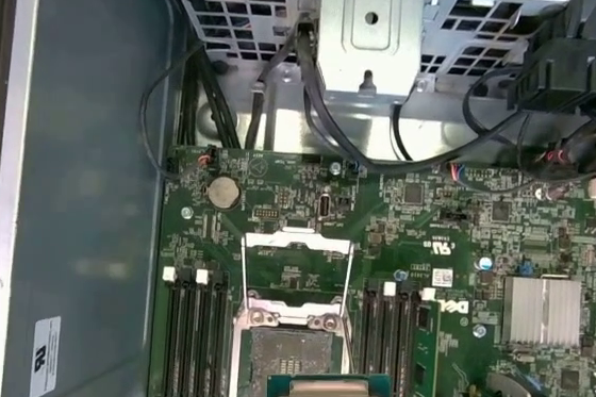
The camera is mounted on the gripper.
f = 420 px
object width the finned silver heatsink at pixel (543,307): 4.7 cm
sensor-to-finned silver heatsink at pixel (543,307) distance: 26.3 cm
